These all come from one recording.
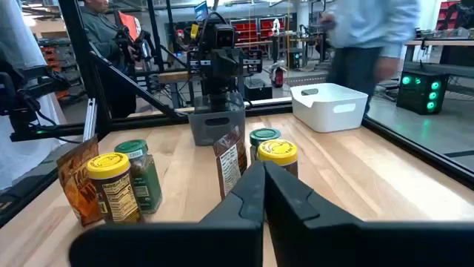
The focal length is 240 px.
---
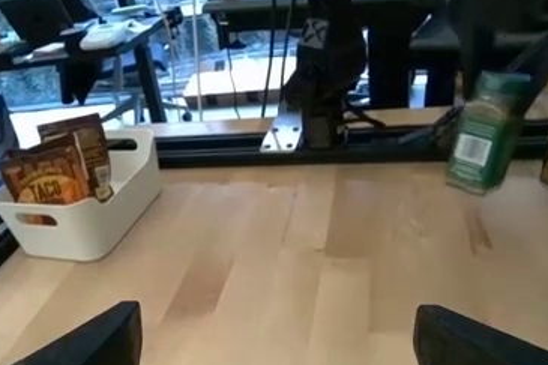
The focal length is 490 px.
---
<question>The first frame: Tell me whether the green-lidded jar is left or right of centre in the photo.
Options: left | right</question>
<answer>left</answer>
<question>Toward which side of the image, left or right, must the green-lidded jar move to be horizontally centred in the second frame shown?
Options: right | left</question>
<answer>left</answer>
